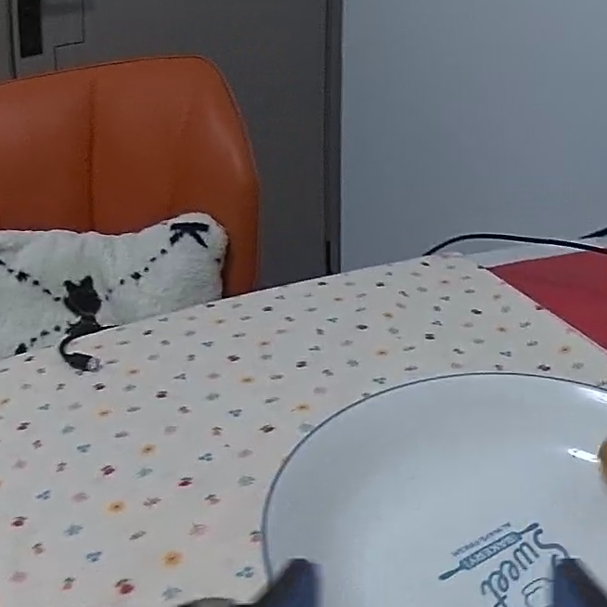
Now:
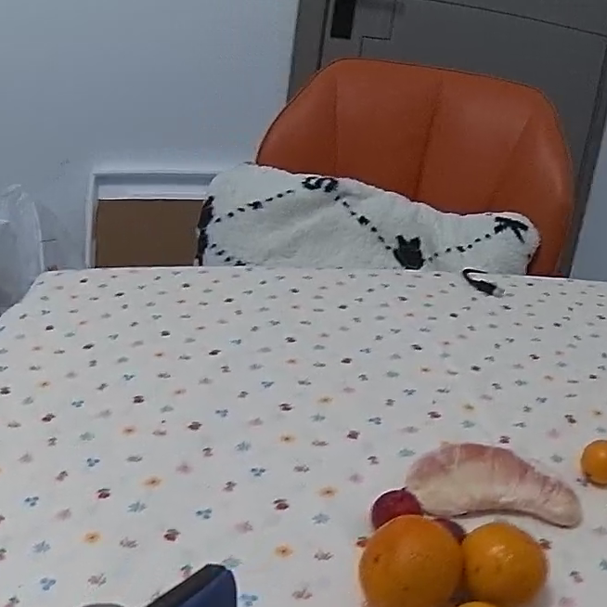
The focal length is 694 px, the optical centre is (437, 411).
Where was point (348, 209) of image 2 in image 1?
[5, 267]
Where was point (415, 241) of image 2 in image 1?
[86, 281]
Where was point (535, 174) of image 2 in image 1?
[210, 160]
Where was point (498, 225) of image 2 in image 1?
[174, 234]
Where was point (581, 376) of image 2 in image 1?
[168, 486]
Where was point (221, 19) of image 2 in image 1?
out of view
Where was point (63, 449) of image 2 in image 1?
out of view
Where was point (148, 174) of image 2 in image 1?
out of view
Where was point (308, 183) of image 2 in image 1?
out of view
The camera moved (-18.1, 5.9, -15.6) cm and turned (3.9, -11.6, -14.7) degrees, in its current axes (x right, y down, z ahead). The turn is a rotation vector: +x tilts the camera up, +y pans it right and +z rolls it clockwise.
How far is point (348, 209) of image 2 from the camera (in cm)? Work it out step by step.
In image 1: (5, 267)
Lens distortion: too large to triangulate
Estimated depth: about 92.8 cm
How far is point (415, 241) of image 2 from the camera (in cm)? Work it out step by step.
In image 1: (86, 281)
Lens distortion: too large to triangulate
Estimated depth: about 95.8 cm
